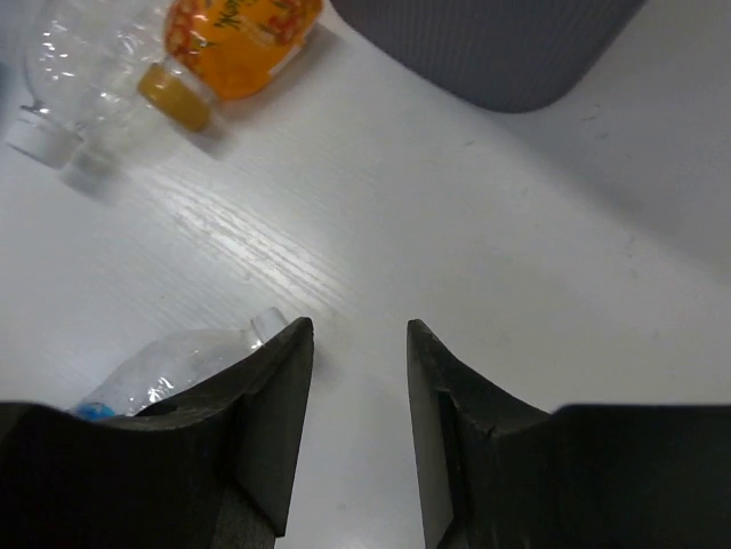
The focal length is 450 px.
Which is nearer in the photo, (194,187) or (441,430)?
(441,430)

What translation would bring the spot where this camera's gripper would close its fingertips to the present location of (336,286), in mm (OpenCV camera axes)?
(-18, -10, 119)

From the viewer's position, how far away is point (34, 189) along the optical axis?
28.4 cm

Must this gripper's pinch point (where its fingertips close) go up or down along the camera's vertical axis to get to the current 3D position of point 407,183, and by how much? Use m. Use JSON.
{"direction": "up", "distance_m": 0.074}

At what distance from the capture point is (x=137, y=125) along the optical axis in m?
0.291

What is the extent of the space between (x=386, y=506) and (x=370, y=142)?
21.5 centimetres

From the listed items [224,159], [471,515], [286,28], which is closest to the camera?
[471,515]

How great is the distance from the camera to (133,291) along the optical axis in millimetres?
270

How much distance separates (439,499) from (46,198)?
1.033 ft

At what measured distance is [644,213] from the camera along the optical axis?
10.84 inches

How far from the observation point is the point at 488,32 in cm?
22.6

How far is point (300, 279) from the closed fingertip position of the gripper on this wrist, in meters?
0.127

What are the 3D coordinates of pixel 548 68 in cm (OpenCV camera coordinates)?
(9.4, -11.0, 24.1)

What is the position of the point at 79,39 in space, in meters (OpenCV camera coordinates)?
(-0.203, -0.159, 0.304)

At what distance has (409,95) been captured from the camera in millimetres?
293

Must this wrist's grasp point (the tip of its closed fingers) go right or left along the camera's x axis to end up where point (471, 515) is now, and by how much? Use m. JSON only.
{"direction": "right", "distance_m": 0.019}

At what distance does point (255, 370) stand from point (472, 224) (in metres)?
0.203

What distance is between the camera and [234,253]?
0.274 metres

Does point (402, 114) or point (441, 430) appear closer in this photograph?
point (441, 430)

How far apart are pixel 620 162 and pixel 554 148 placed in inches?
1.68

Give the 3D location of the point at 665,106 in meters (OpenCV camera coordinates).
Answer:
(0.189, -0.107, 0.289)

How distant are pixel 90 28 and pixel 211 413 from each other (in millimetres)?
347

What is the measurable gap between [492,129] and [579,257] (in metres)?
0.097

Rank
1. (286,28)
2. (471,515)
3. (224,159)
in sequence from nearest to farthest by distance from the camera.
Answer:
(471,515)
(286,28)
(224,159)

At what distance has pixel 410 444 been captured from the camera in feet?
0.820

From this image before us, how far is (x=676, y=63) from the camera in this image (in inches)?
11.65
